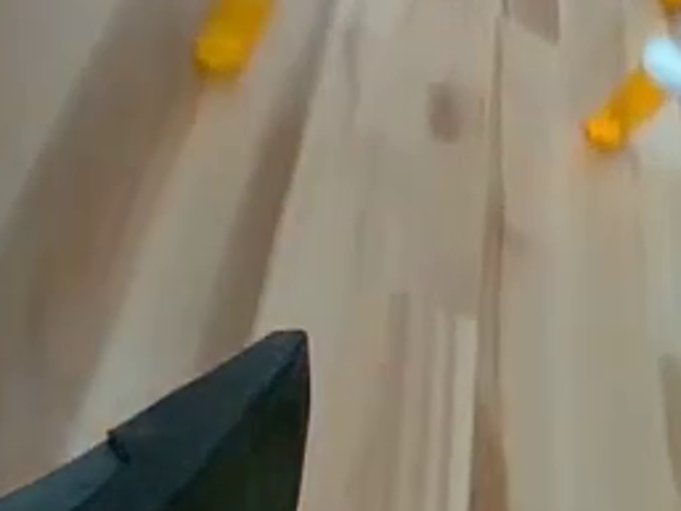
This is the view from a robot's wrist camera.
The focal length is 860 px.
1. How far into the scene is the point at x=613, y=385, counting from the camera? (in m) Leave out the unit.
0.364
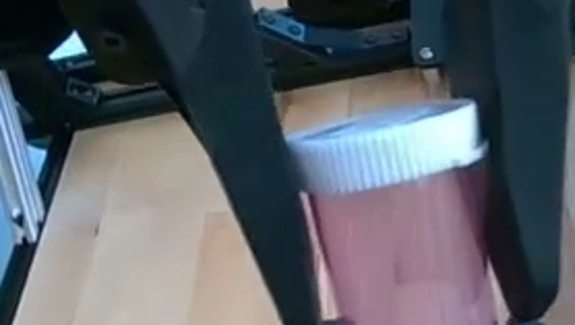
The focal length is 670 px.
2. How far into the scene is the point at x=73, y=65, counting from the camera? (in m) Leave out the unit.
0.576
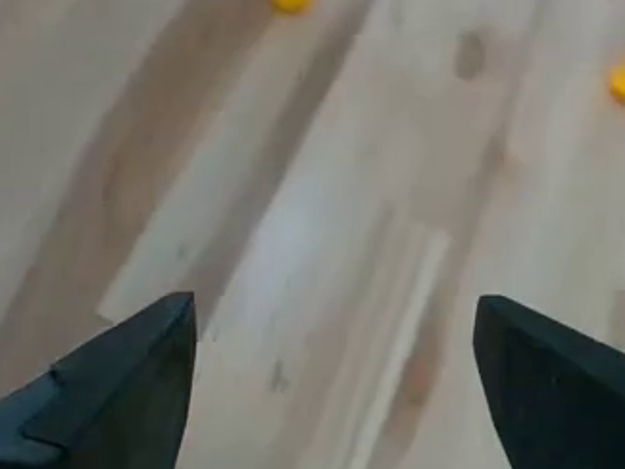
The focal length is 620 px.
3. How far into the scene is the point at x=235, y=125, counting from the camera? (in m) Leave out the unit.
0.305
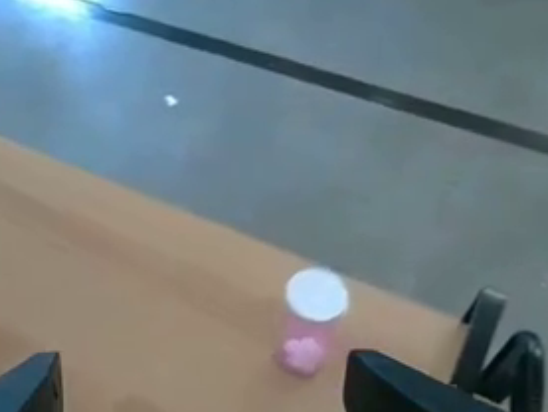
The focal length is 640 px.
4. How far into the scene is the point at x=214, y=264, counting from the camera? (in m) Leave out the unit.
0.364
